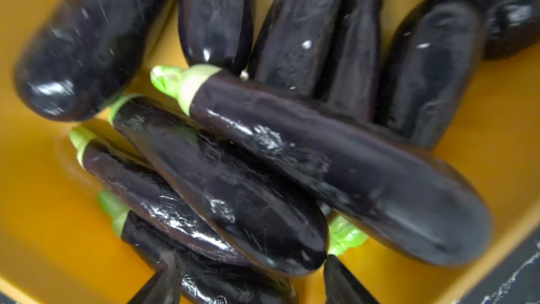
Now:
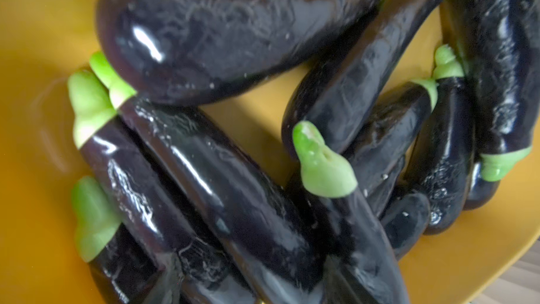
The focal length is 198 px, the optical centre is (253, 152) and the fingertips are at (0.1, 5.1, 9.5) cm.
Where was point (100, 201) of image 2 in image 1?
[112, 198]
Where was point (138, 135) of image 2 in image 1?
[105, 147]
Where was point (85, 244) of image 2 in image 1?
[116, 227]
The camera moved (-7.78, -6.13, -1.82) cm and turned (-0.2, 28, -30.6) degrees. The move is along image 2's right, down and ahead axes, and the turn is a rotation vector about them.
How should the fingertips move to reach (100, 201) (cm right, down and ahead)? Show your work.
Match in image 1: (112, 198)
Lens distortion: small
With the camera's turn undone = (112, 198) rotated by (0.2, -28, 30.6) degrees = (-149, 51)
Parallax in x = -149 - 100 = -249 px
Pixels from centre = -149 - 253 = -402 px
Depth = (focal length × move right - pixels from centre × move ahead) / parallax = (198 × (-7.78) - (-402) × (-1.82)) / (-249) = (-1540.44 - 731.64) / (-249) = -2272.08 / (-249) = 9.1 cm
Right of the camera ≈ -7.0 cm
Down from the camera ≈ 2.1 cm
Offset = (right, down, depth) - fingertips = (-7.0, 2.1, 9.1) - (0.1, 5.1, 9.5) = (-7.1, -3.0, -0.4) cm
Between the fingers? no
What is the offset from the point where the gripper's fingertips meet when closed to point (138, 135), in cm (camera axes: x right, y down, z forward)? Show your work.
Match in image 1: (105, 147)
Lens distortion: small
With the camera's turn undone = (105, 147) rotated by (0.2, -28, 30.6) degrees = (-102, -32)
Parallax in x = -102 - 138 = -240 px
Pixels from centre = -102 - 253 = -355 px
Depth = (focal length × move right - pixels from centre × move ahead) / parallax = (198 × (-7.78) - (-355) × (-1.82)) / (-240) = (-1540.44 - 646.1) / (-240) = -2186.54 / (-240) = 9.1 cm
Right of the camera = (x - centre x) × depth / focal length = (138 - 253) × 9.1 / 198 = -5.3 cm
Down from the camera = (y - centre y) × depth / focal length = (135 - 152) × 9.1 / 198 = -0.8 cm
Offset = (right, down, depth) - fingertips = (-5.3, -0.8, 9.1) - (0.1, 5.1, 9.5) = (-5.4, -5.9, -0.4) cm
Between the fingers? no
